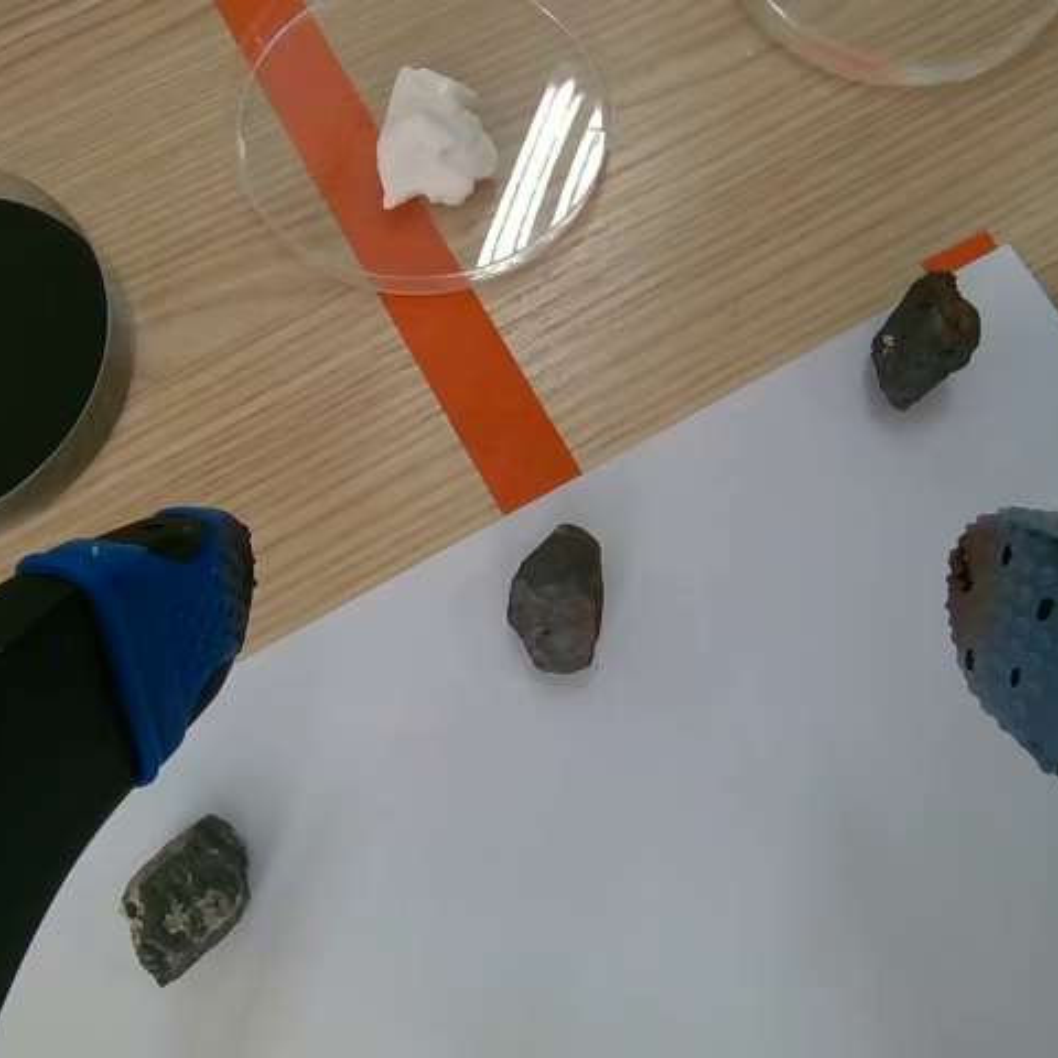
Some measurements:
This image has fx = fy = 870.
### the move from the dark stone at (554, 596) to the orange tape at (510, 439) in camera left/right, up/down, forward/back? Use mm. Roughly is fine.
Left 9 millimetres, up 33 millimetres, forward 34 millimetres.

### Hey, can you tell me if the dark stone is narrower than 40 millimetres?
Yes.

